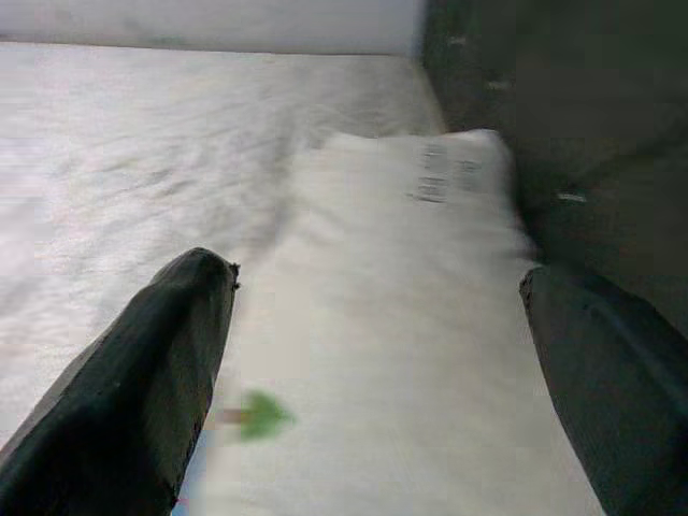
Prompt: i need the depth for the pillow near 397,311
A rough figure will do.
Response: roughly 34 cm

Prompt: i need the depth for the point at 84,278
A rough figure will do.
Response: roughly 58 cm

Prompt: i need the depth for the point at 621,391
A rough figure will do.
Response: roughly 7 cm

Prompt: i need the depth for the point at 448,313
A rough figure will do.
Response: roughly 34 cm

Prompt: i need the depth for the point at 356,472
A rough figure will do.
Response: roughly 27 cm

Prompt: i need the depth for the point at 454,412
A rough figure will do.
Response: roughly 29 cm

